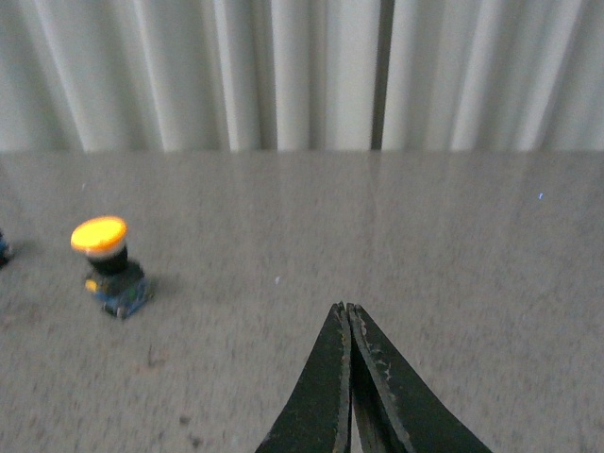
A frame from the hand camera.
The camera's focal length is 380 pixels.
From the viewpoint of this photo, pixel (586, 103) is 60.9 centimeters away.
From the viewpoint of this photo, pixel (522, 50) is 58.0 centimeters away.
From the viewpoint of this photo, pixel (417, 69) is 58.9 centimeters away.
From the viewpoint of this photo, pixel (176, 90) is 61.4 centimeters away.
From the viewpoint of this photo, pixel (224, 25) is 54.9 centimeters away.
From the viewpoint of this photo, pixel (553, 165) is 56.5 centimeters away.
